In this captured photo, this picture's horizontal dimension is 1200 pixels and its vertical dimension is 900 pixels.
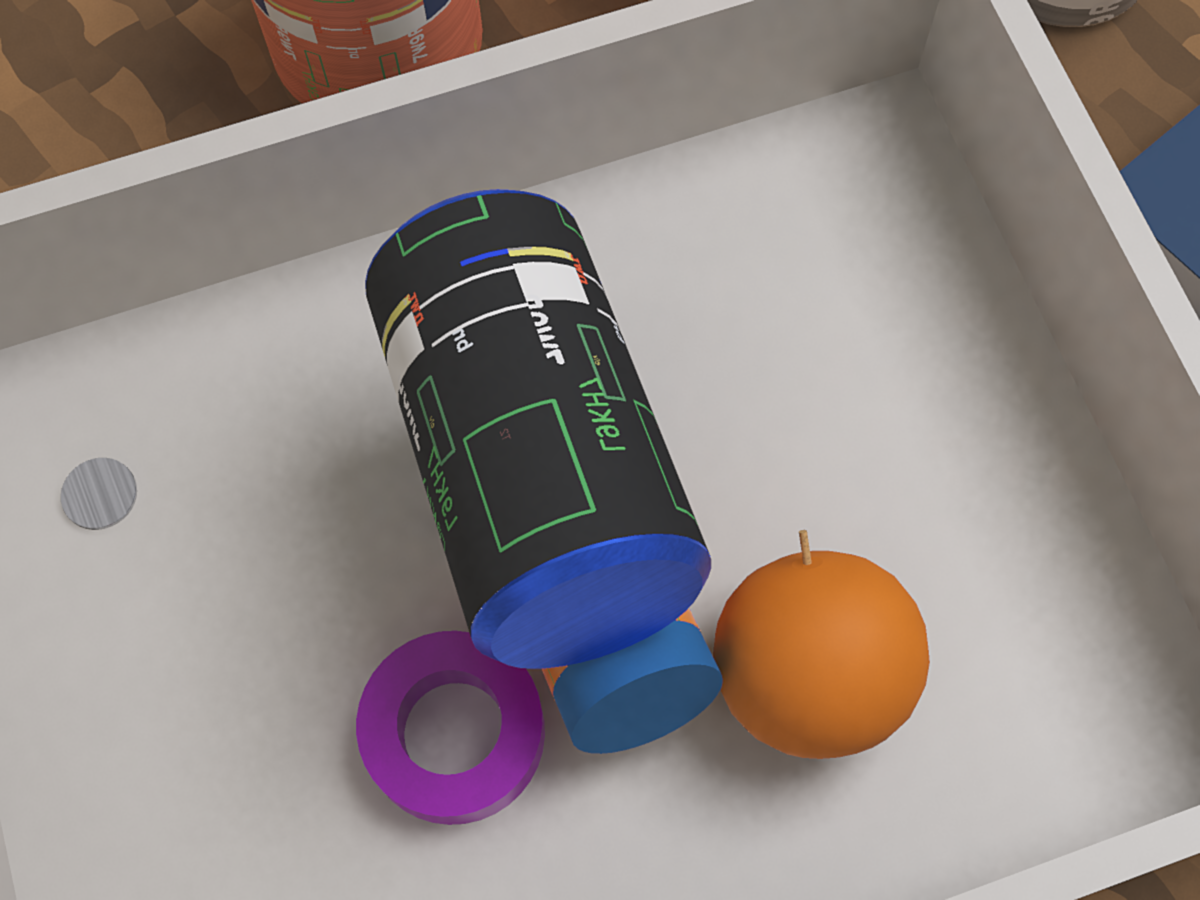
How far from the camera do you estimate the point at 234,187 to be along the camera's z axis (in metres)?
0.499

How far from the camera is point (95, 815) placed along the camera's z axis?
482 mm

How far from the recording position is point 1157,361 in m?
0.470

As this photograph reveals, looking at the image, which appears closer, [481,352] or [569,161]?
[481,352]

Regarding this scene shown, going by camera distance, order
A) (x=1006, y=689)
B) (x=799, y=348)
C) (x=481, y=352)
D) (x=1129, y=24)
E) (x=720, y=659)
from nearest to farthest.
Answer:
(x=481, y=352)
(x=720, y=659)
(x=1006, y=689)
(x=799, y=348)
(x=1129, y=24)

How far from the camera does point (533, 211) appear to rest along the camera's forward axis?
433 mm

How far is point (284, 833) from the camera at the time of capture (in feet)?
1.574

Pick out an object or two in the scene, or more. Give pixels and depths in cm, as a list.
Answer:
- can (532, 432): 39.3 cm

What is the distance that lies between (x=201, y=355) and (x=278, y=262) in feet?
0.141

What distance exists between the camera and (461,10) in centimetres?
54.0

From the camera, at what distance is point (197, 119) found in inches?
22.66

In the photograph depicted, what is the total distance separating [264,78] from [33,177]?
92mm

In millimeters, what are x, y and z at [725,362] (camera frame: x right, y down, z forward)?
(43, -30, 535)

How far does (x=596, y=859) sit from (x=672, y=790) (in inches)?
1.24

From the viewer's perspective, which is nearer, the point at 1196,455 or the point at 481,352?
the point at 481,352

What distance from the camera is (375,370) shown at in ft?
1.756

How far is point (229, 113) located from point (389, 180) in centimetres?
9.0

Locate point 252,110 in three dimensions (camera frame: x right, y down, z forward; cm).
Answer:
(-12.9, -12.6, 57.7)
